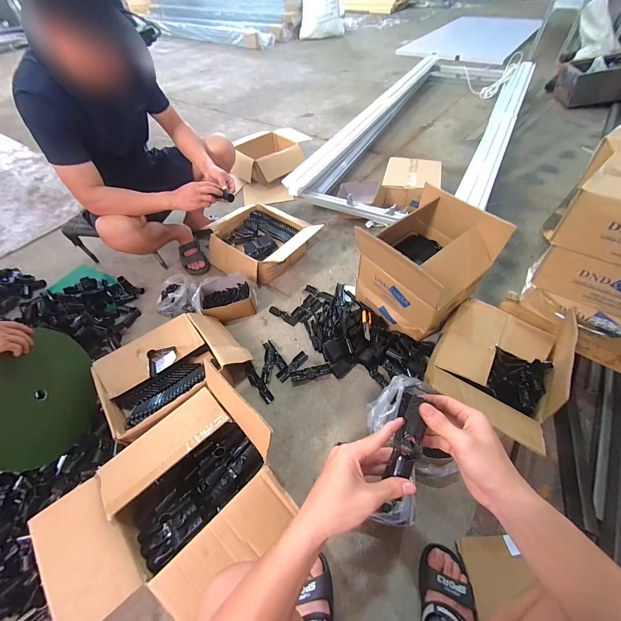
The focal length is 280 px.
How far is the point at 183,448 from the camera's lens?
2.273 feet

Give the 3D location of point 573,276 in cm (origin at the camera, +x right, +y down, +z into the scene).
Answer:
(66.5, -8.5, 70.7)

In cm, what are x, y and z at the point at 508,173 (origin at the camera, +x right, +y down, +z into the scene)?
(112.0, -77.2, 159.9)

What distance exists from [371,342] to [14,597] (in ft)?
3.459

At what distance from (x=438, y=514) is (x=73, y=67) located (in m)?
1.548

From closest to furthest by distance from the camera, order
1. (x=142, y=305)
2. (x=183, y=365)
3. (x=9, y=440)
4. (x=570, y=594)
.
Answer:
(x=570, y=594), (x=9, y=440), (x=183, y=365), (x=142, y=305)

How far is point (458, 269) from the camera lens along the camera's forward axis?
0.837 meters

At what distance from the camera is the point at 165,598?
0.549 meters

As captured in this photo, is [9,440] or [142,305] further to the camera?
[142,305]

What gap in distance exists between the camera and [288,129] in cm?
189.5

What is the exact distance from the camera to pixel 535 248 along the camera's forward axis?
1.273m

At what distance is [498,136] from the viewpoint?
150.4cm

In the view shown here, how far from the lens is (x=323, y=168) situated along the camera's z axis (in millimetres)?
1426

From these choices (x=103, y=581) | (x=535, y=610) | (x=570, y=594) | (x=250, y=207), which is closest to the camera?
(x=570, y=594)

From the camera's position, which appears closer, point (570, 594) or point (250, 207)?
point (570, 594)

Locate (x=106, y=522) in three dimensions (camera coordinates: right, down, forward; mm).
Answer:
(-441, 458, 610)

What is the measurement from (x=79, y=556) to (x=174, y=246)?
1190mm

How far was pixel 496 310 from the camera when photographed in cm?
90.3

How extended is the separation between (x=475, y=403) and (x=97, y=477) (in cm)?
91.6

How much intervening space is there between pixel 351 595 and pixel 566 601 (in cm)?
51.3

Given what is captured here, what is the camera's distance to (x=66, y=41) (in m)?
0.765

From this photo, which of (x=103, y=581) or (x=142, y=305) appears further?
(x=142, y=305)

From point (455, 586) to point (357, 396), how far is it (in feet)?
1.530
